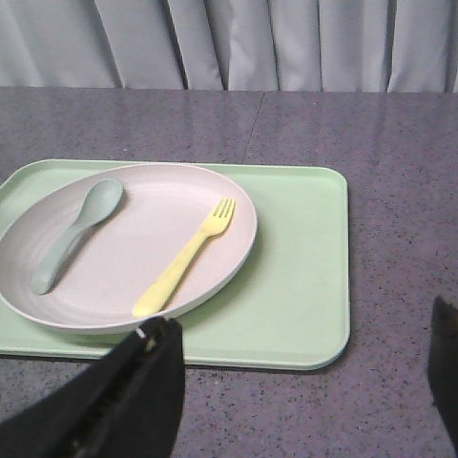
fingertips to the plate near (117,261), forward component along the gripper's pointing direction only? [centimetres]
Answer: 28.9
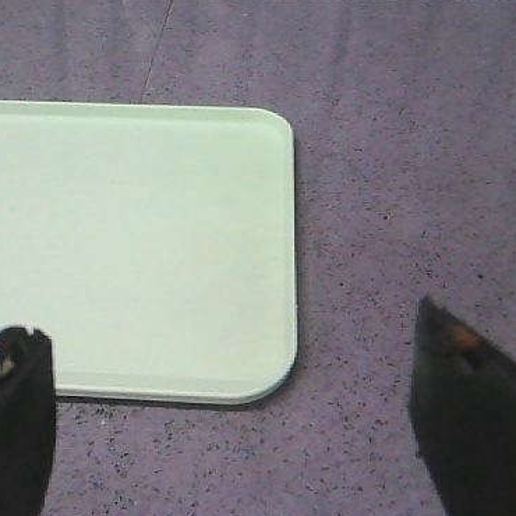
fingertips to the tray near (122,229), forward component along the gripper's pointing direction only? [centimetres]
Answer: 30.4
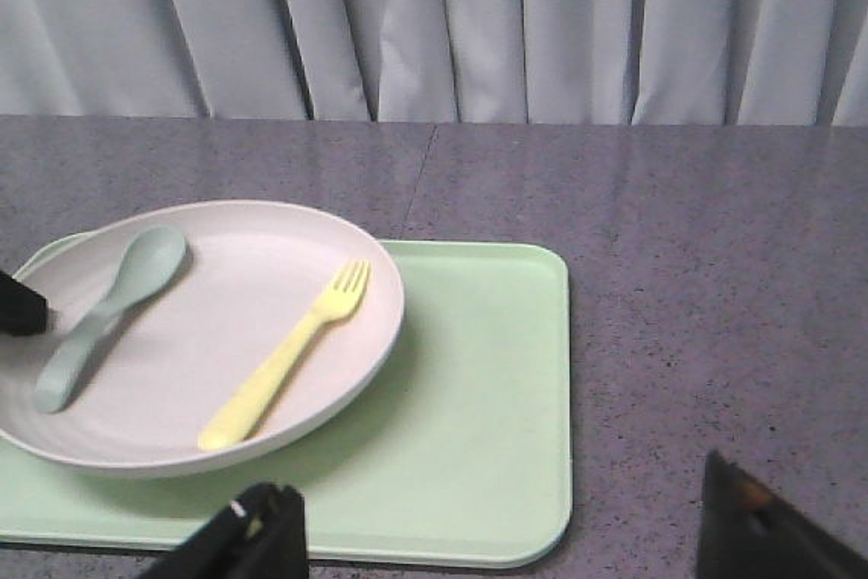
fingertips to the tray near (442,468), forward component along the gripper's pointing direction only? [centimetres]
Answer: 23.6
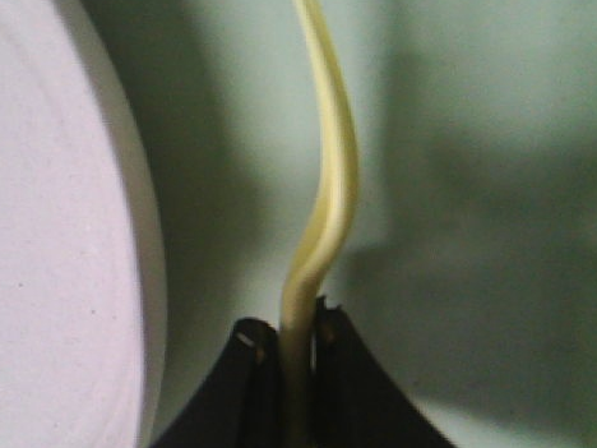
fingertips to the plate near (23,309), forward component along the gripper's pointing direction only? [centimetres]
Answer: 5.9
